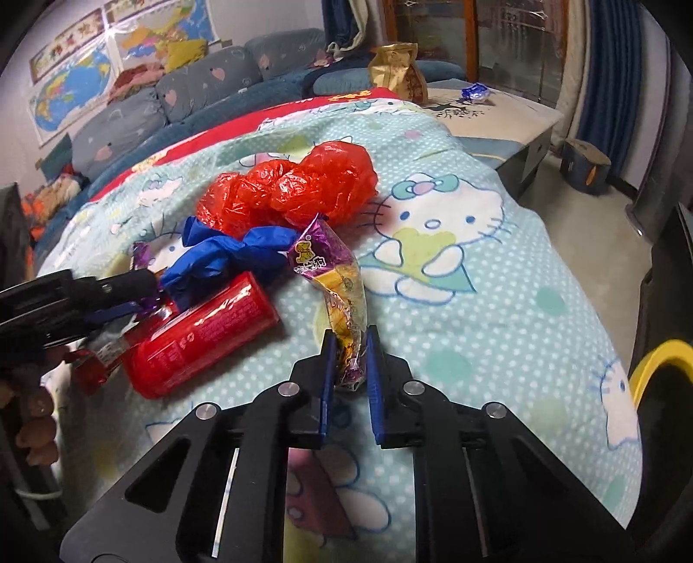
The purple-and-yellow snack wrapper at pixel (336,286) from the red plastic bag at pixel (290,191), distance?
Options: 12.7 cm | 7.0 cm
7.0 cm

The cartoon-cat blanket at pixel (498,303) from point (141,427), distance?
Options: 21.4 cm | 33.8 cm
21.4 cm

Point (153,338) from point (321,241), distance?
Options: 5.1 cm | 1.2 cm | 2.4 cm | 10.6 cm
10.6 cm

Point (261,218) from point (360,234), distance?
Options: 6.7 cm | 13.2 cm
6.7 cm

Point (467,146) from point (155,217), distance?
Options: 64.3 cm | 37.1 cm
64.3 cm

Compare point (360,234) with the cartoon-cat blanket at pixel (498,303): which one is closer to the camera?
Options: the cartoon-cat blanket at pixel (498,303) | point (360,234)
the cartoon-cat blanket at pixel (498,303)

